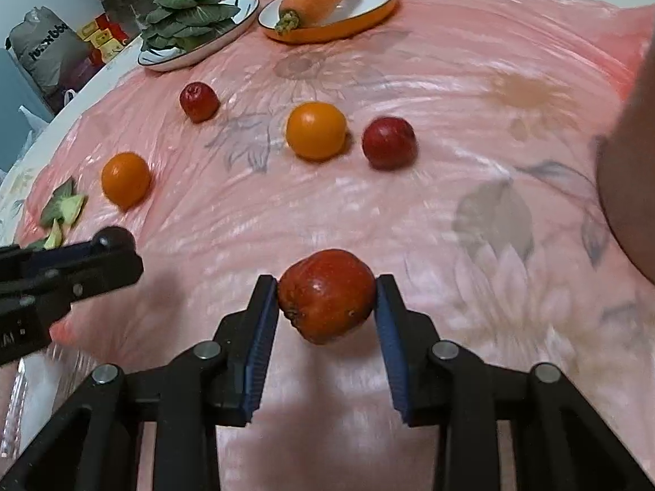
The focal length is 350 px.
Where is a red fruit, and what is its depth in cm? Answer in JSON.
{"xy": [390, 142], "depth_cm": 20.0}
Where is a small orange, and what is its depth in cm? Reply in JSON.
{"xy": [317, 126], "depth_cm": 21.9}
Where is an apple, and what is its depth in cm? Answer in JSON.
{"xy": [198, 99], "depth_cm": 28.4}
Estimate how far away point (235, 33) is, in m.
0.388
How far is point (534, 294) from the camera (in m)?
0.138
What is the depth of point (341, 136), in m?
0.223
